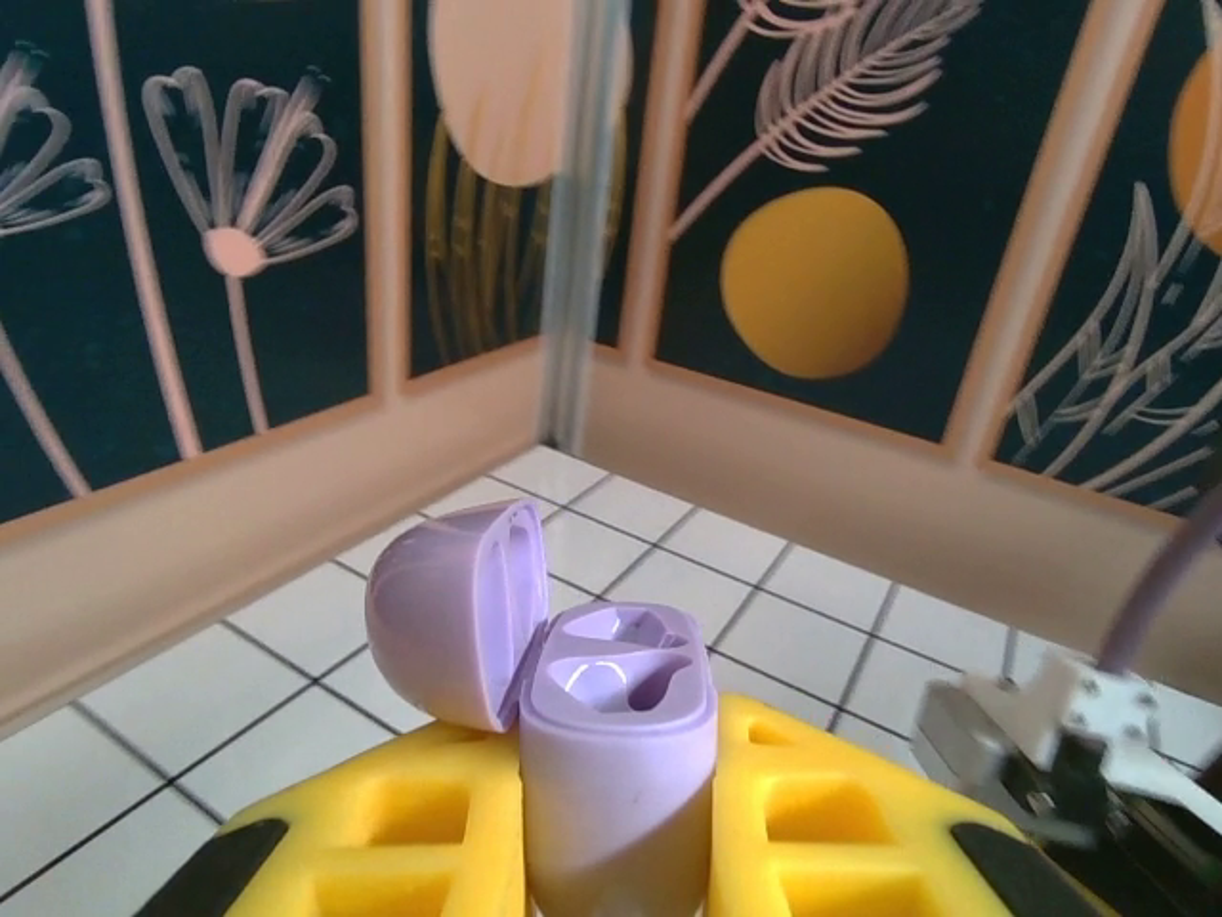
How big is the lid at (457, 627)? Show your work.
Real size ≈ 2.3 cm
Endpoints: (457, 512), (457, 723)
Apparent size = 723 - 512 = 211 px
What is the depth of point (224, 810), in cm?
40.7
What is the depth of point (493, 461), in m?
0.822
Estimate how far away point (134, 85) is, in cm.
41.3
